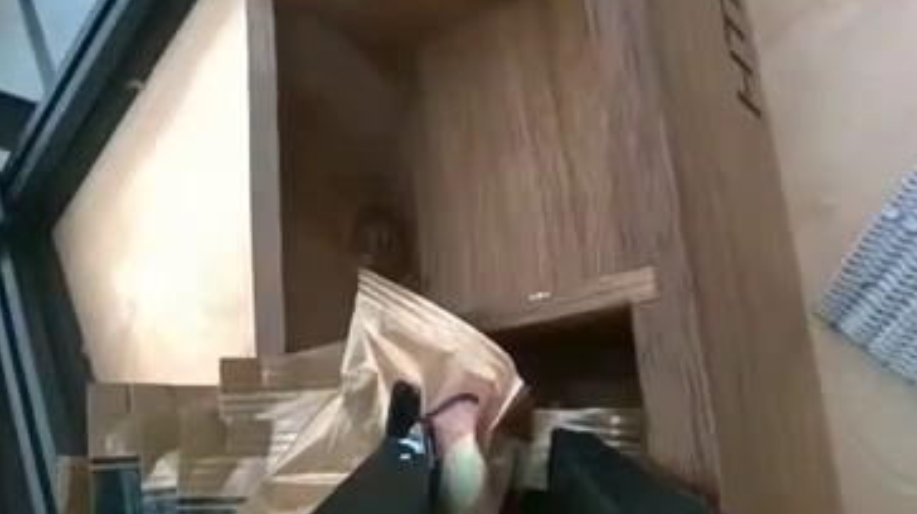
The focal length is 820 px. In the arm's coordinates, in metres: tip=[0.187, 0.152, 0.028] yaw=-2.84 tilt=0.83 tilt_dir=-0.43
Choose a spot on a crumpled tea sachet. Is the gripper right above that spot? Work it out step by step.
Crumpled tea sachet: pixel (444, 384)
Where the gripper would land: (605, 451)
Error right in the picture ≈ 0.001 m
Error up in the picture ≈ 0.009 m
Picture right, in the arm's axes = (cos(yaw), sin(yaw)) = (cos(-2.84), sin(-2.84)) = (-0.955, -0.297)
Picture up, in the arm's axes = (-sin(yaw), cos(yaw)) = (0.297, -0.955)
Move = error right × picture right + error up × picture up = 0.001 × (-0.955, -0.297) + 0.009 × (0.297, -0.955) = (0.002, -0.009) m
Goal = tip + move = (0.187, 0.152) + (0.002, -0.009) = (0.189, 0.143) m
Length of the move = √(0.002² + (-0.009)²) = 0.009 m
Lined up (within 0.02 m)? 0.009 < 0.02, so yes
